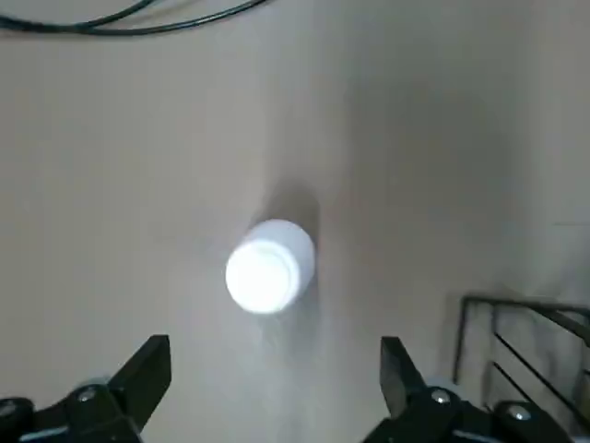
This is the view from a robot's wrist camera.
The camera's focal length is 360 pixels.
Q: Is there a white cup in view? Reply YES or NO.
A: YES
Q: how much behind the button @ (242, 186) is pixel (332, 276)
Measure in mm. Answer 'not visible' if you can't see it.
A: not visible
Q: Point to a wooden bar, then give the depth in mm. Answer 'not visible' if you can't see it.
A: not visible
